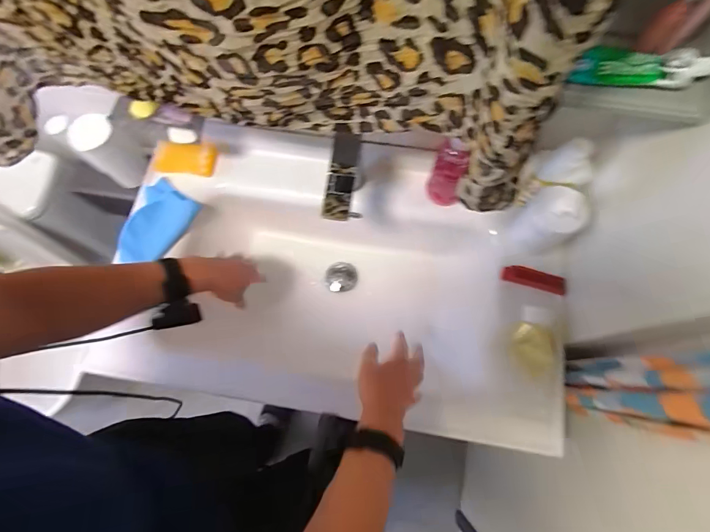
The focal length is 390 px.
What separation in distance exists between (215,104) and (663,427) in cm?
68.5

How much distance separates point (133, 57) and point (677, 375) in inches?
28.34

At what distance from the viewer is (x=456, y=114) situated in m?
0.473

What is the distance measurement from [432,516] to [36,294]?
1328mm

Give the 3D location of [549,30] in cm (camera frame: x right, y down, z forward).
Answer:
(13.2, -16.0, 26.5)

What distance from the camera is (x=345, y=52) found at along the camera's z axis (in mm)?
413

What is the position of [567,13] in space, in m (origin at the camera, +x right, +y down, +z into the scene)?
(0.138, -0.164, 0.254)

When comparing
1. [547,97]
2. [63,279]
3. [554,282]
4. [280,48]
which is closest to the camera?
[547,97]

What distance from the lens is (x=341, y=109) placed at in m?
0.510

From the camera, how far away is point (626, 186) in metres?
0.554

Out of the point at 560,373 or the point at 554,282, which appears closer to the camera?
the point at 560,373

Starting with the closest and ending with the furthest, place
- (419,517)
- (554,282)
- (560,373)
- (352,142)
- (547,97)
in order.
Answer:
(547,97), (560,373), (554,282), (352,142), (419,517)

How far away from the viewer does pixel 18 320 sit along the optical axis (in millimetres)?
440

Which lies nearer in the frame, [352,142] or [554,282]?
[554,282]

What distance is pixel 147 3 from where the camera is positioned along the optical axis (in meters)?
0.342

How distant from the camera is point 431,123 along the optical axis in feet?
1.650

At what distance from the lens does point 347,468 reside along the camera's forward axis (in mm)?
435

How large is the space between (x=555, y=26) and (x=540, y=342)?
0.485m

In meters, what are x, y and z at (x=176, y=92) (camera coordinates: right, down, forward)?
(-0.230, -0.225, 0.504)

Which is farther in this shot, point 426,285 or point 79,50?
point 426,285

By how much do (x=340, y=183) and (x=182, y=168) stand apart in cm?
34.7

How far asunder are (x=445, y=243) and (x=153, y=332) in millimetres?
567

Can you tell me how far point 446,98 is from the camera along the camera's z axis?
0.461 m
